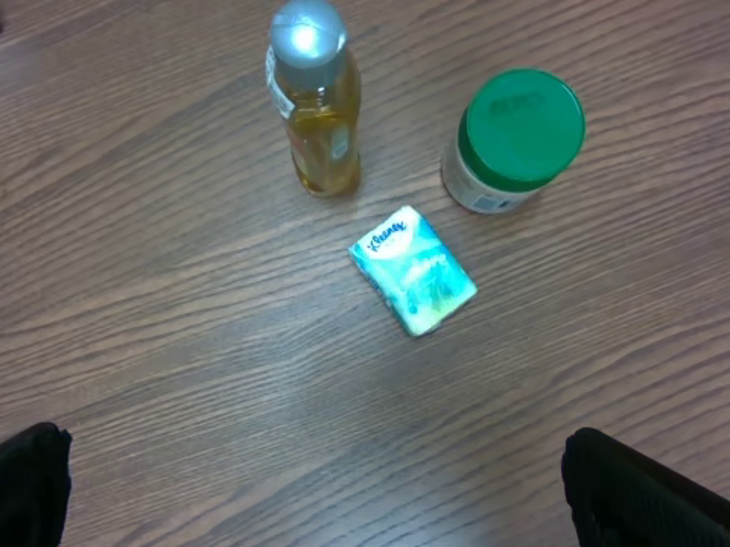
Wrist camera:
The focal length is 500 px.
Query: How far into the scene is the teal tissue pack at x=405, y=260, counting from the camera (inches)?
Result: Around 12.6 inches.
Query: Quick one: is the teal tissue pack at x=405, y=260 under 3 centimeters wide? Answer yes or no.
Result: no
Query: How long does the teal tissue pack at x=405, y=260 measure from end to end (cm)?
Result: About 7.2 centimeters.
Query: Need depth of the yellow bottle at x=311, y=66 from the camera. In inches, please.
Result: Somewhere near 8.0 inches.
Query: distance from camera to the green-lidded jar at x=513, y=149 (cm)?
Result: 26.9 centimeters from the camera.
